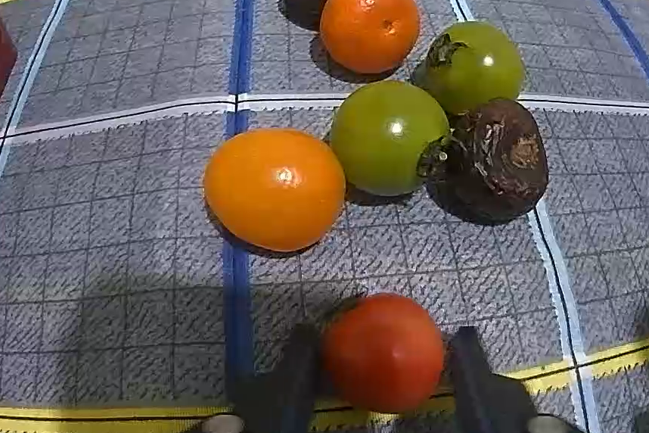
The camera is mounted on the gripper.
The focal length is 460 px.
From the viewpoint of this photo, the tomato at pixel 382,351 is 103 mm away.
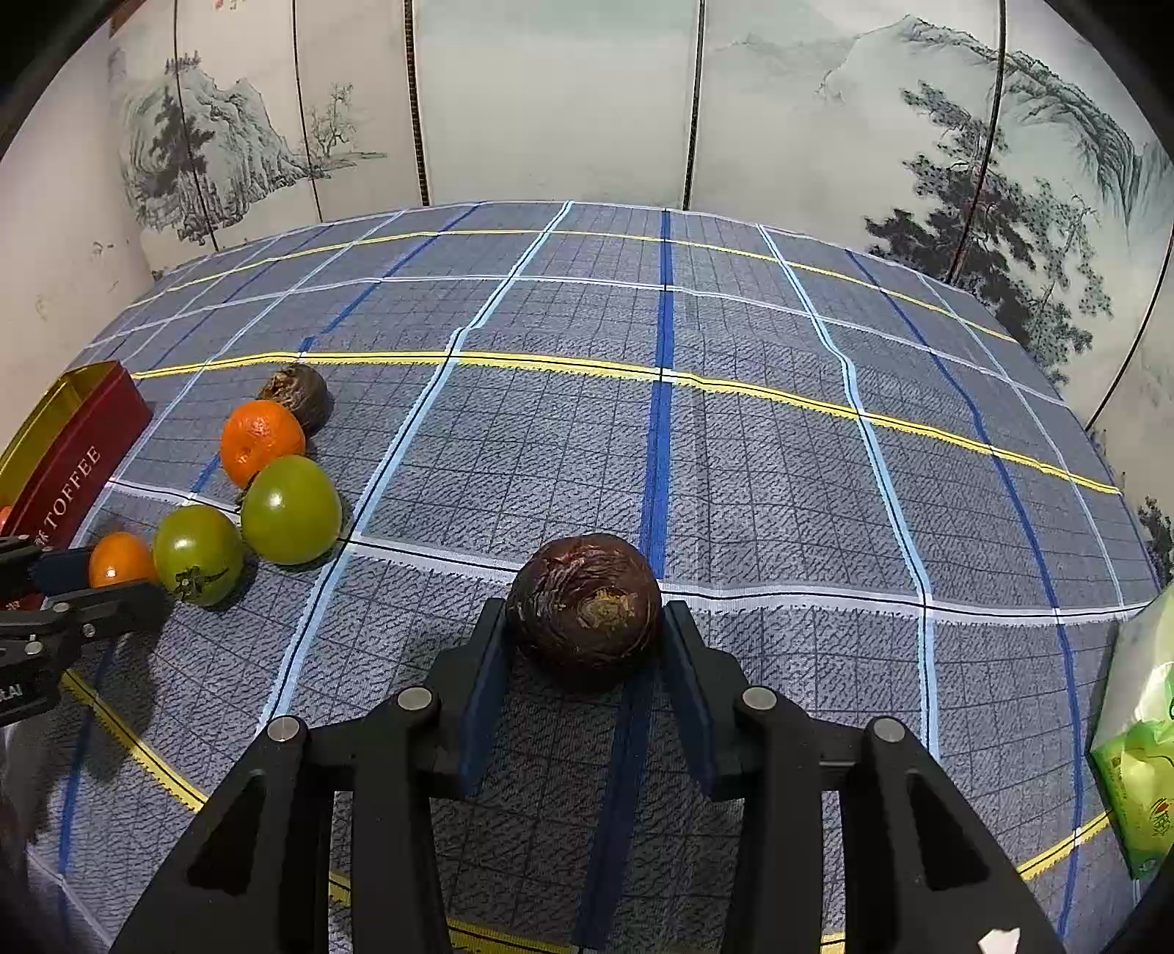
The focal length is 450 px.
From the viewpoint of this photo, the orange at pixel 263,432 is 138 mm away.
